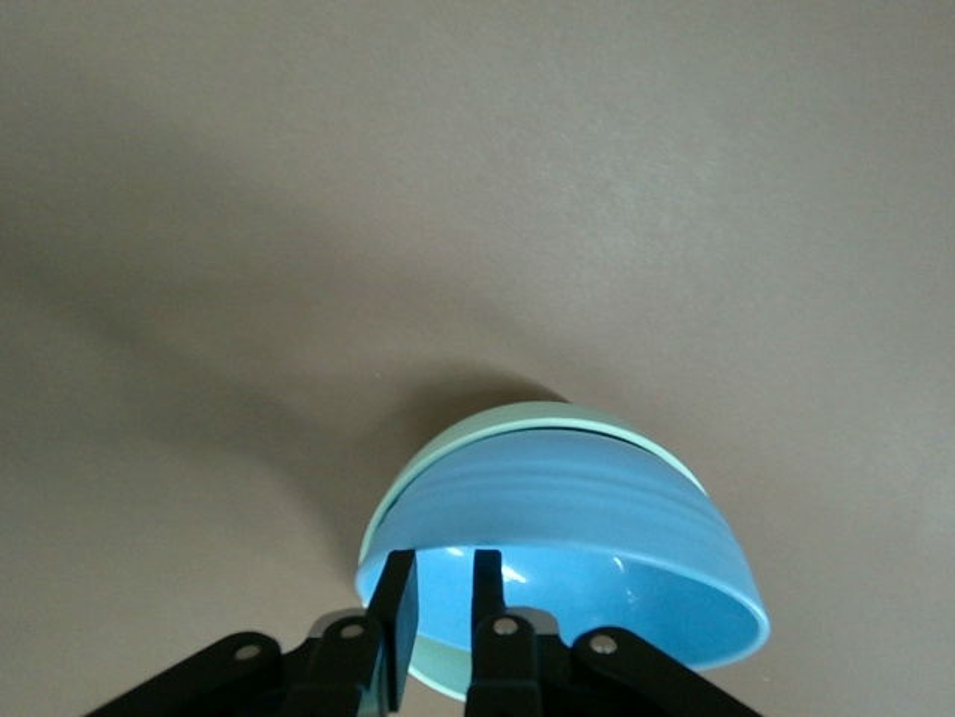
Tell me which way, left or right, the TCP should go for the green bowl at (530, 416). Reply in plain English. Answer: To line up with the green bowl at (530, 416), the gripper must shift right.
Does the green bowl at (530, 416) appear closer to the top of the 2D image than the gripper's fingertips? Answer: Yep.
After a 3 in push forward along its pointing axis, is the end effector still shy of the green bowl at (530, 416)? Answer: nope
